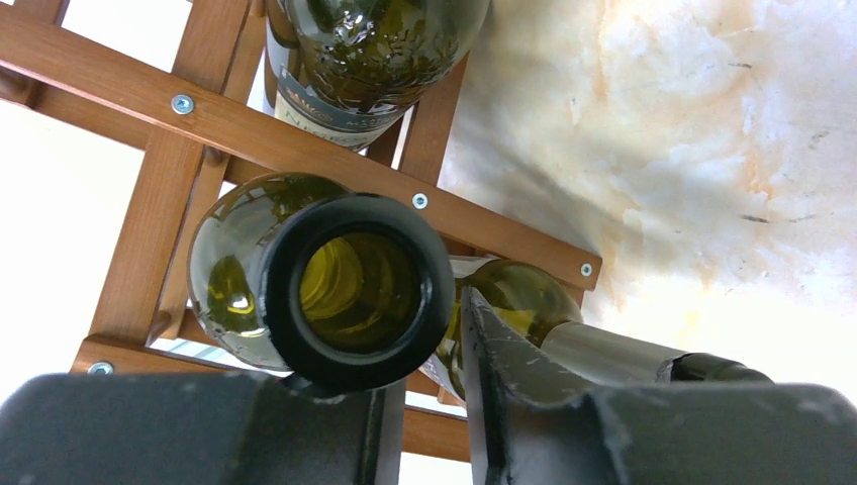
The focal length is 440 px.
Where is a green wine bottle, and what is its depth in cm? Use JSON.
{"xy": [298, 260], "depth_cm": 6.8}
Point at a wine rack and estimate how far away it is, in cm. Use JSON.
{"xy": [67, 76], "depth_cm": 15.5}
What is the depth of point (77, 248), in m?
0.381
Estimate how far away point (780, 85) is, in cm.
13.3
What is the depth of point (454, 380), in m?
0.202
